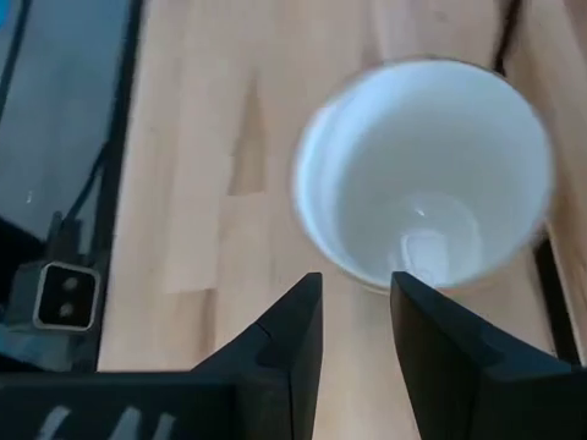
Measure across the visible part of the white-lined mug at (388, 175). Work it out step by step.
Actual size ≈ 9.0 cm
Edge pixels: (294, 181), (552, 166)
Size in the image = √((552 - 294)² + (181 - 166)²) = 258 px
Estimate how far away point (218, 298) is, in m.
0.276
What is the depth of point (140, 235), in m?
0.311
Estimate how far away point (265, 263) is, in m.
0.276
